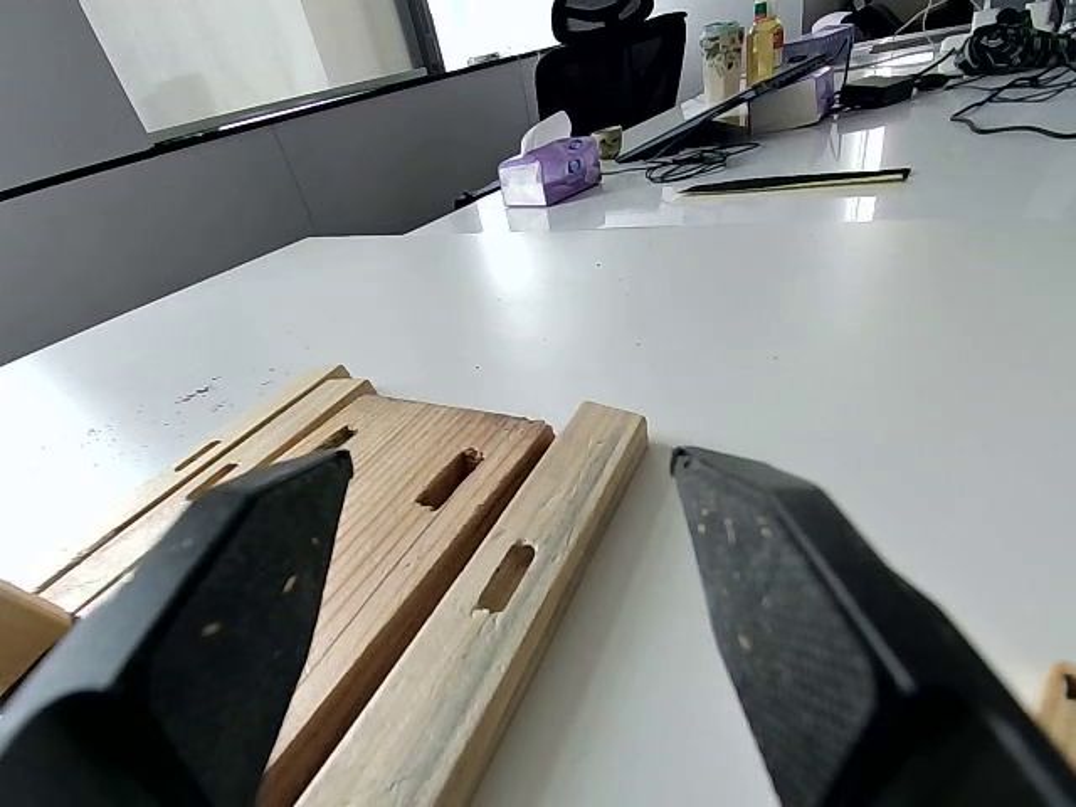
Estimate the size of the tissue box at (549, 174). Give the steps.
Actual size: about 14.5 cm
Endpoints: (502, 193), (598, 155)
Apparent size = sqrt((598 - 502)^2 + (193 - 155)^2) = 103 px
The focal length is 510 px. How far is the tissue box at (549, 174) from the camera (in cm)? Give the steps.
Distance = focal length * actual size / apparent size = 510 * 14.5 / 103 = 71.8 cm
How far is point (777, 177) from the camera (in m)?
0.556
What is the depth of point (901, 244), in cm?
36.3
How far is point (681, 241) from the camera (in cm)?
46.7
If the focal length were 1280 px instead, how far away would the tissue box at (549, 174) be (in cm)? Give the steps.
Distance = focal length * actual size / apparent size = 1280 * 14.5 / 103 = 180.2 cm
